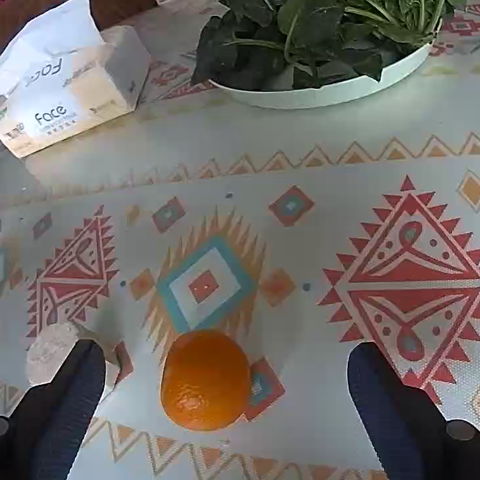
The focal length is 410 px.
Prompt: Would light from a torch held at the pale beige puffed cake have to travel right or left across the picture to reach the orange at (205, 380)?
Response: right

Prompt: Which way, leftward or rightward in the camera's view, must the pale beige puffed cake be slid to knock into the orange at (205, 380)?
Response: rightward

